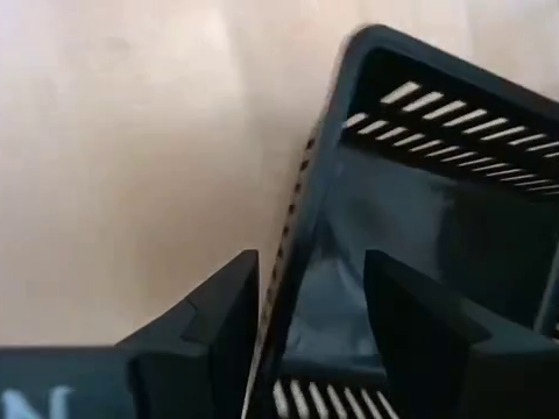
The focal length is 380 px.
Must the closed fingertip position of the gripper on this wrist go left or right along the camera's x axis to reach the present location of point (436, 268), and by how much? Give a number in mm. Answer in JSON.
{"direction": "right", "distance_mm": 57}

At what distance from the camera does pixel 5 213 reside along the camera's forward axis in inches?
4.51

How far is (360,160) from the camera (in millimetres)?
147

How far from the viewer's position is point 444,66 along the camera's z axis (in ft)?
0.290

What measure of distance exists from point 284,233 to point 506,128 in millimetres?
78

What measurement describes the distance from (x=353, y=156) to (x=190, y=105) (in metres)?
0.063

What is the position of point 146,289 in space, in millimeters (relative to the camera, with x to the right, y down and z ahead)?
(-45, 27, 128)

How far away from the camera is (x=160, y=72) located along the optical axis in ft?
0.403

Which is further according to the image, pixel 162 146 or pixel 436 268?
pixel 436 268

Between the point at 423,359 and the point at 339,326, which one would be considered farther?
the point at 339,326

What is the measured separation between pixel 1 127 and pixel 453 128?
0.456 ft

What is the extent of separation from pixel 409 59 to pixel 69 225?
11.0cm

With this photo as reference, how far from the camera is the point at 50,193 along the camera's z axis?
117mm

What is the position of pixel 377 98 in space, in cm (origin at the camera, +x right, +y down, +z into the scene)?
(2.8, -3.2, 10.9)

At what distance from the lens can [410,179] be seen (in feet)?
0.506

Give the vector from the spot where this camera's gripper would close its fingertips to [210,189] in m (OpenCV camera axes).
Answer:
(-0.035, -0.026, 0.021)

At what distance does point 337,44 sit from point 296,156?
4.4 cm

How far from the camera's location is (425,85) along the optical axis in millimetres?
96

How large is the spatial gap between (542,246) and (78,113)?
203 mm

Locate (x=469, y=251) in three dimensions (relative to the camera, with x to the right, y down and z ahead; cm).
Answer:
(8.5, 1.9, 16.6)

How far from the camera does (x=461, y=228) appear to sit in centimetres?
16.4

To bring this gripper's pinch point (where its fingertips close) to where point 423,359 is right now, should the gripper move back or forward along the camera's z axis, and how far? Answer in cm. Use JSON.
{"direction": "back", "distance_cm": 3.5}

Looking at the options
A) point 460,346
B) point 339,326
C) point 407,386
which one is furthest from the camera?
point 339,326

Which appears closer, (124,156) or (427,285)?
(427,285)

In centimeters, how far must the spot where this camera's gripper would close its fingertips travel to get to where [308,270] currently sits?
3.7

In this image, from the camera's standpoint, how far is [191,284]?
0.131 metres

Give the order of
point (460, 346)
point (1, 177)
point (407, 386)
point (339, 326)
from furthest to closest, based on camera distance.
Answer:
point (339, 326), point (1, 177), point (407, 386), point (460, 346)
